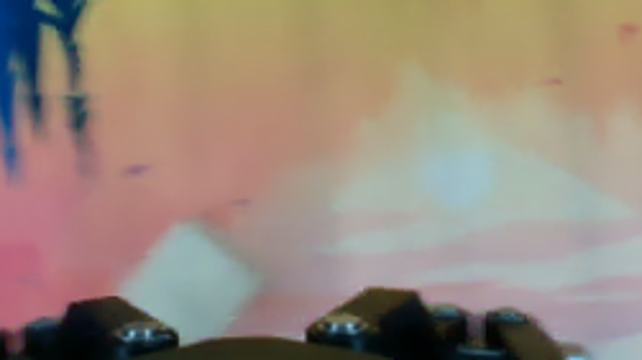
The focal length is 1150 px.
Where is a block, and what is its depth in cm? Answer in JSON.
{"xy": [193, 284], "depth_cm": 33.9}
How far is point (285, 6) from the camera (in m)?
0.37
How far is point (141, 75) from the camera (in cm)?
37.7
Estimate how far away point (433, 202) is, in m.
0.36
